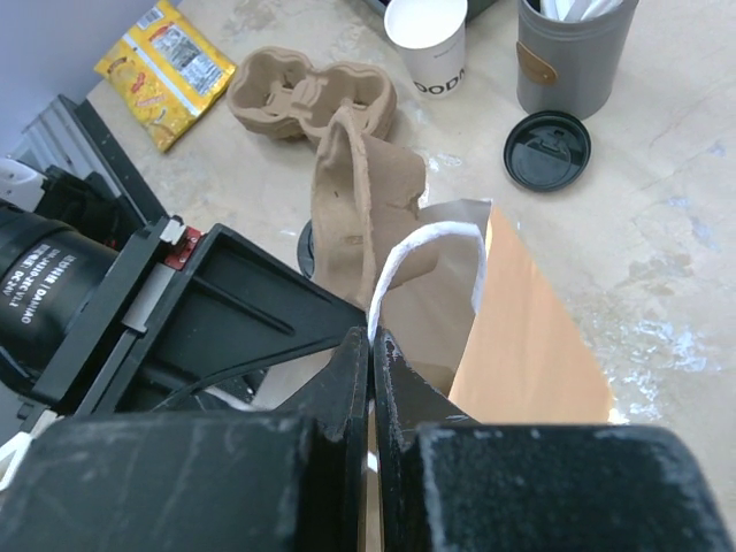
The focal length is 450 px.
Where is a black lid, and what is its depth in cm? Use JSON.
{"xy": [547, 146], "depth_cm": 51.3}
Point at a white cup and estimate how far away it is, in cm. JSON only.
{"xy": [426, 29], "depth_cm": 50.6}
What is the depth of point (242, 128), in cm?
65.4
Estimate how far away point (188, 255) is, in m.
0.194
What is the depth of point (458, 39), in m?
0.485
